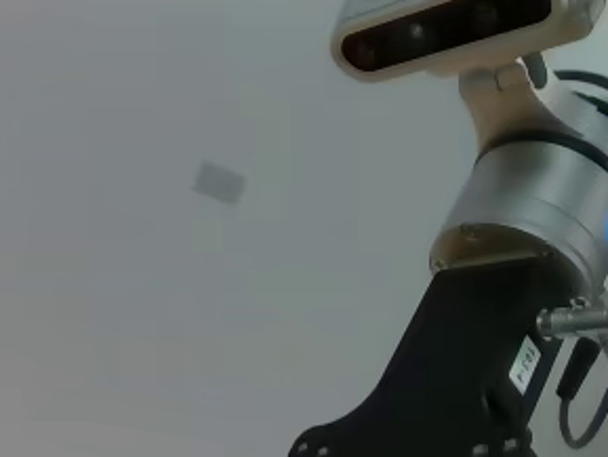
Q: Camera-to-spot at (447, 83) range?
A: 79.3 cm.
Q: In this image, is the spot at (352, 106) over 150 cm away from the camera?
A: No.
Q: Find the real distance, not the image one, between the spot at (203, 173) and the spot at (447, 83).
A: 16.2 cm.
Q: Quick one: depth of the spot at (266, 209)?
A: 81.2 cm.
